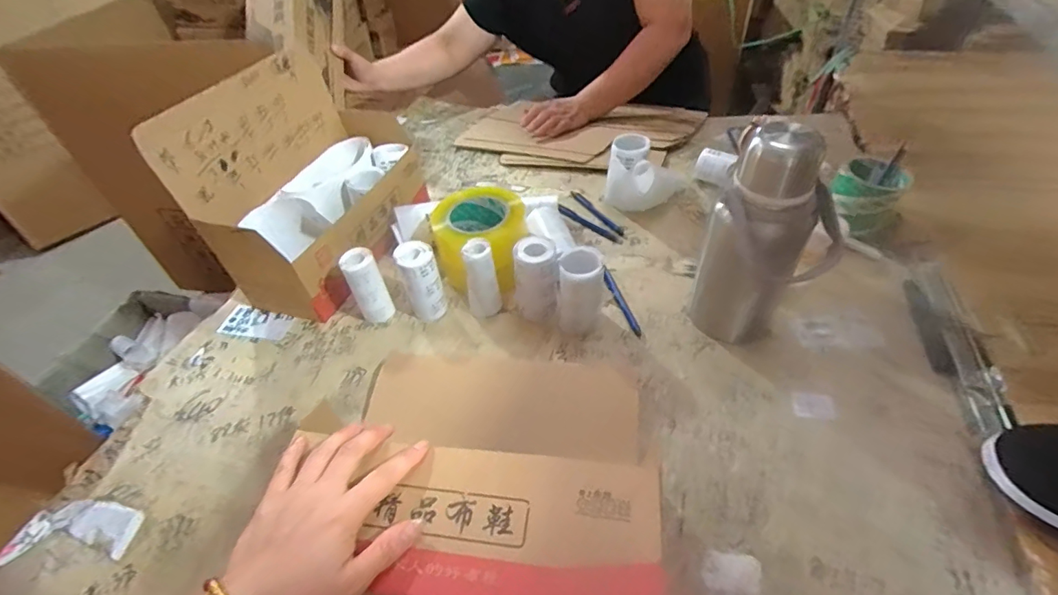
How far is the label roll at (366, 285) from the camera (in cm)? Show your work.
Edges: (351, 249), (384, 323)
Actual span ≈ 10.4 cm
Span in pixels = √((384 - 351)² + (323 - 249)²) = 81 px
Focal length ≈ 490 px
Distance from the camera = focal length · actual span / span in pixels = 490 · 10.4 / 81 = 62.9 cm
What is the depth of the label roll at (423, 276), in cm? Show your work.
Edges: (408, 241), (435, 321)
Actual span ≈ 10.7 cm
Span in pixels = √((435 - 408)² + (321 - 241)²) = 84 px
Distance from the camera = focal length · actual span / span in pixels = 490 · 10.7 / 84 = 62.4 cm
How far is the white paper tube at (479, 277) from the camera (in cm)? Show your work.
Edges: (471, 238), (489, 317)
Actual span ≈ 10.0 cm
Span in pixels = √((489 - 471)² + (317 - 238)²) = 81 px
Distance from the camera = focal length · actual span / span in pixels = 490 · 10.0 / 81 = 60.5 cm
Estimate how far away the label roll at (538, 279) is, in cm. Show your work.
Edges: (534, 236), (536, 322)
Actual span ≈ 10.5 cm
Span in pixels = √((536 - 534)² + (322 - 236)²) = 86 px
Distance from the camera = focal length · actual span / span in pixels = 490 · 10.5 / 86 = 59.8 cm
